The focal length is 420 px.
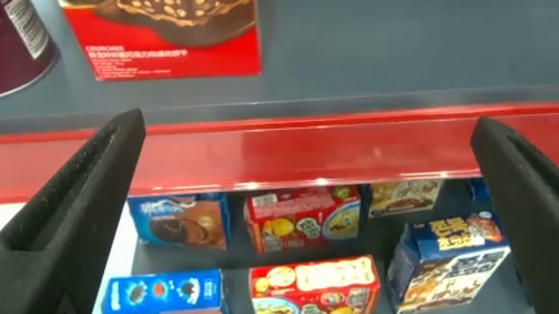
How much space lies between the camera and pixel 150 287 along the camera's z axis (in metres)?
0.48

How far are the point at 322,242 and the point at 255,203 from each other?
119 millimetres

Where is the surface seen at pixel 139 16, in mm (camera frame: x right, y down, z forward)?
(-68, -68, 201)

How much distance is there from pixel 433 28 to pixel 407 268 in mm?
286

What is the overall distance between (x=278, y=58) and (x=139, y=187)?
0.11 meters

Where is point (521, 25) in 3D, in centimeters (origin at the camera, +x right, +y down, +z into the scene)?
(14.9, -8.1, 25.8)

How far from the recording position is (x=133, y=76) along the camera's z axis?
0.23 m

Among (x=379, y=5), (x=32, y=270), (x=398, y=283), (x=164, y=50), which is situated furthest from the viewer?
(x=398, y=283)

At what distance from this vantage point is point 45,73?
0.24 m

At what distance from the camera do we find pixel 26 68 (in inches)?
9.04

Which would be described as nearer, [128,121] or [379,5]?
[128,121]

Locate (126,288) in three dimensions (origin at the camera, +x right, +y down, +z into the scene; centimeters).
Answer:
(-17.3, 14.9, 47.5)

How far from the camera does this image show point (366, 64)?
0.777 ft

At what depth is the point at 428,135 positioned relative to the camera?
22.3 cm

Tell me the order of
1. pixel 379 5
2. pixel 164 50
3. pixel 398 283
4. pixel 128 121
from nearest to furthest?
pixel 128 121
pixel 164 50
pixel 379 5
pixel 398 283

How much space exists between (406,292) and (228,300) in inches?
8.41

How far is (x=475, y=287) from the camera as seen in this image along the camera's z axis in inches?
19.76

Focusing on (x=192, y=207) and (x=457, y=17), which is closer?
(x=457, y=17)

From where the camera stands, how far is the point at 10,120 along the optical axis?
21.8 cm

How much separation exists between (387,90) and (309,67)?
0.147ft

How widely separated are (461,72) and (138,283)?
0.41 metres

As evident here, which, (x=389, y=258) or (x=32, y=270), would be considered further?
(x=389, y=258)

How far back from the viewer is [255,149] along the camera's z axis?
225 millimetres
